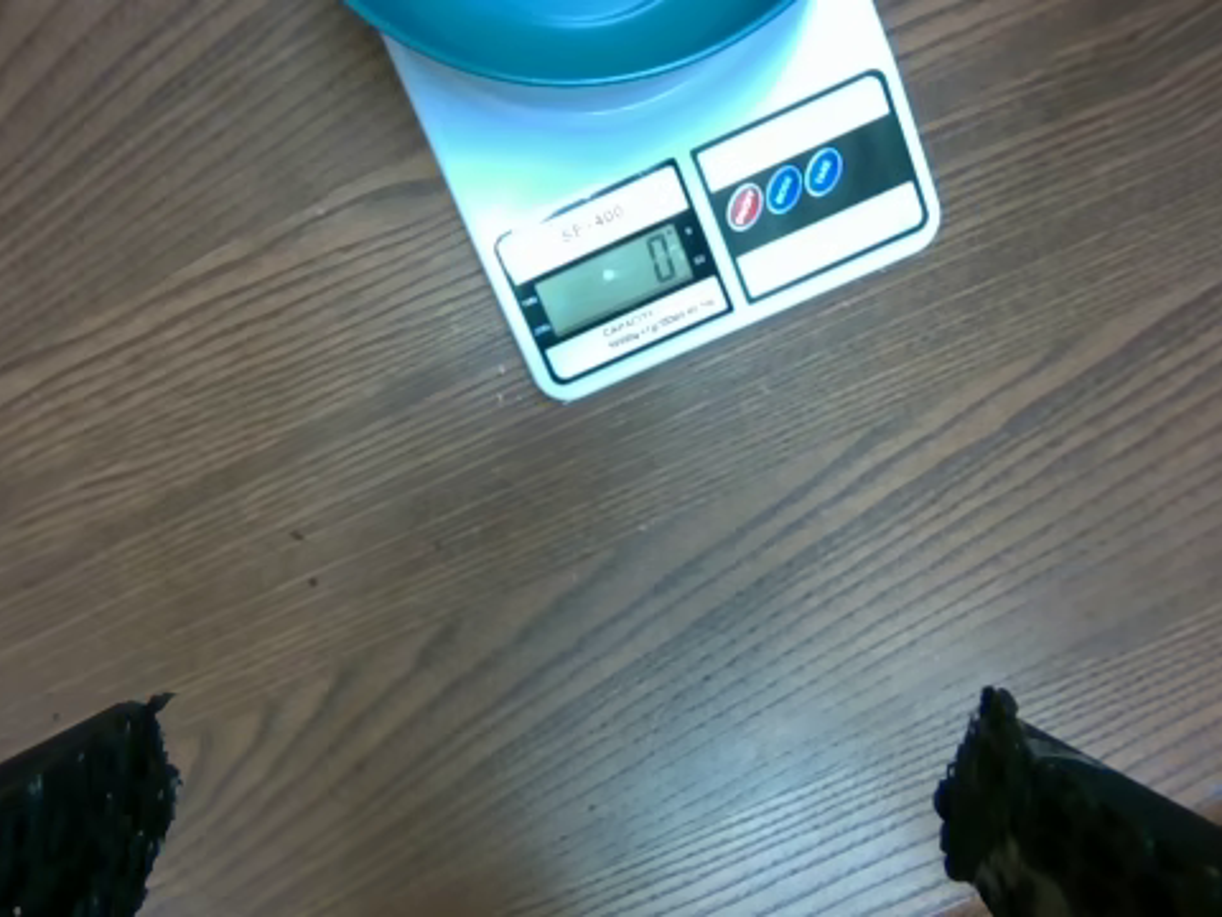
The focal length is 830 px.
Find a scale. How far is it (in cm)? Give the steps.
Pixel: (678, 199)
Edge pixels: (468, 227), (886, 46)
Apparent size = √((886 − 468)² + (227 − 46)²) = 456 px
Actual size ≈ 15.1 cm
Depth = focal length × actual size ÷ apparent size = 830 × 15.1 ÷ 456 = 27.5 cm
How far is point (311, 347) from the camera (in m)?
0.310
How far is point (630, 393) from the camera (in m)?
0.309
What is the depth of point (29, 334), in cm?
31.2
